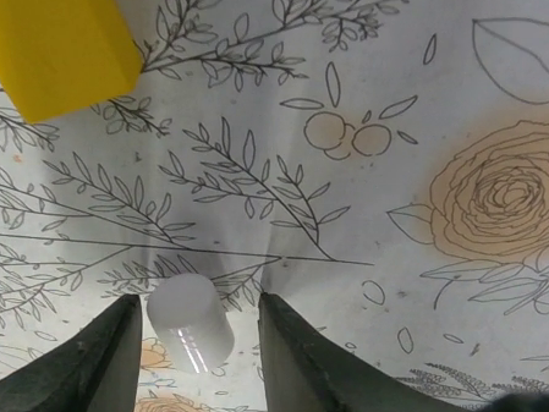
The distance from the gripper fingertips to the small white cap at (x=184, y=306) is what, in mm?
9 mm
